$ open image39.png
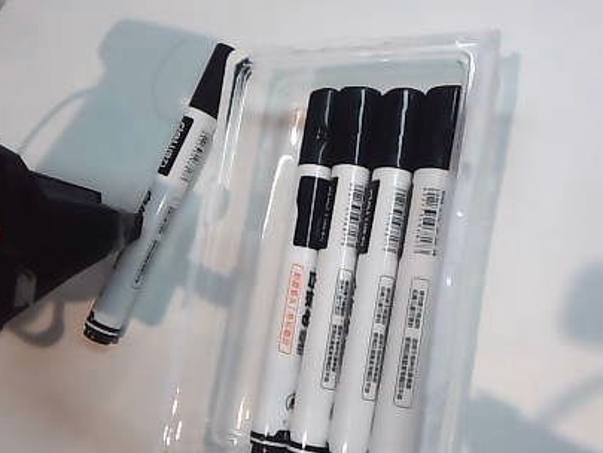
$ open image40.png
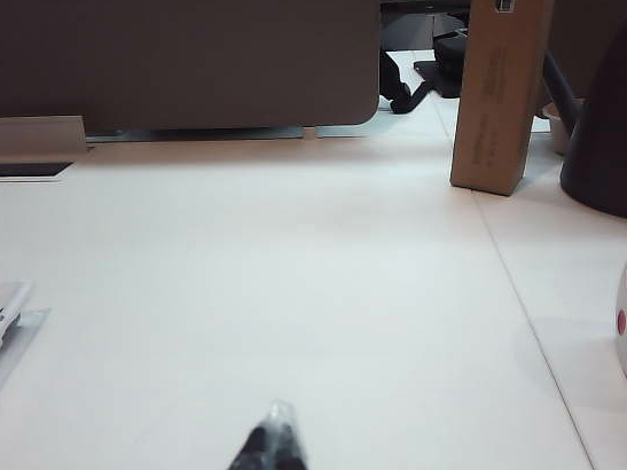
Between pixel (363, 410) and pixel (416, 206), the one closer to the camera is pixel (363, 410).
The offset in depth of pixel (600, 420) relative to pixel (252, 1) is -37.4 centimeters.
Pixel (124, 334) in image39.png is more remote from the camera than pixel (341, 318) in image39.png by 5.7 centimeters.
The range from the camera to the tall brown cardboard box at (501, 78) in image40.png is 52.0 centimeters.
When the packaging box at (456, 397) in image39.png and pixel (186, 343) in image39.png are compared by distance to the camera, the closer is the packaging box at (456, 397) in image39.png.
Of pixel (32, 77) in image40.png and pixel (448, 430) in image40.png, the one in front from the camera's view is pixel (448, 430) in image40.png.
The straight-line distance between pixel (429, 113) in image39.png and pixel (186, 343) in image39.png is 13.8 centimeters.
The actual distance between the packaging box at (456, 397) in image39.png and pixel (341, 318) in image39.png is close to 4.8 centimeters.
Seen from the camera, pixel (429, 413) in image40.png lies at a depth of 30.4 centimeters.
